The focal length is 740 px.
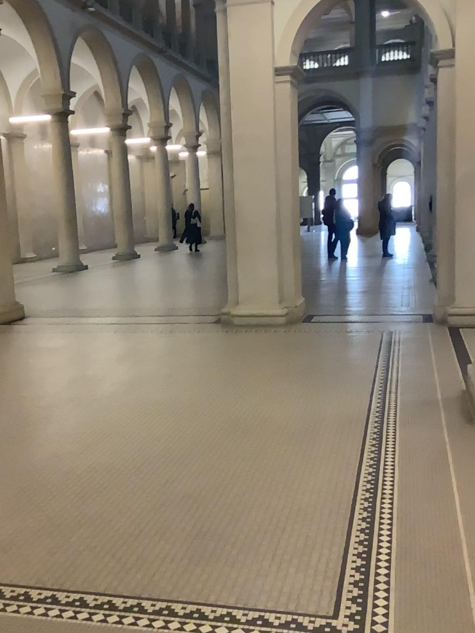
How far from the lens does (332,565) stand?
10.5ft

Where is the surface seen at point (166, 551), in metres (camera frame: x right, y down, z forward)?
(-0.32, 1.07, 3.38)

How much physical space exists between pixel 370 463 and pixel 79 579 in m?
1.90

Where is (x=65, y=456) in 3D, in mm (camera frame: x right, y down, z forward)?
(-1079, 878, 4625)

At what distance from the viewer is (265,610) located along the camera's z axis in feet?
9.41

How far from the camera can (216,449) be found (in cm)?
470

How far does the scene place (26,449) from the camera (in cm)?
476

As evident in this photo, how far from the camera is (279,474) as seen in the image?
14.0ft

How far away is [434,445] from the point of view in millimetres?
4599

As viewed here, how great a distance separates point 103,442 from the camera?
4857 mm

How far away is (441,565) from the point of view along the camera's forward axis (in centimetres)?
317

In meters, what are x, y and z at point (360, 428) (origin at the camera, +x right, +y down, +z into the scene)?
(0.81, 0.74, 4.99)

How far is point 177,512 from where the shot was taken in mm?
3792
